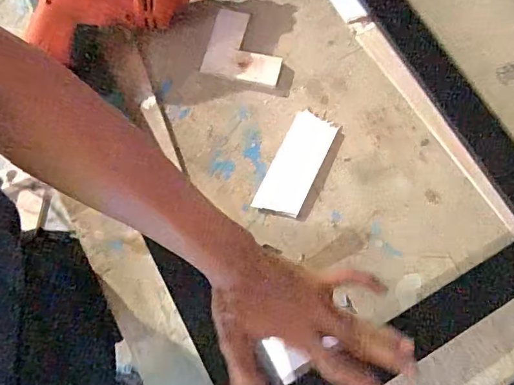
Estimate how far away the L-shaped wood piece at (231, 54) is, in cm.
55.5
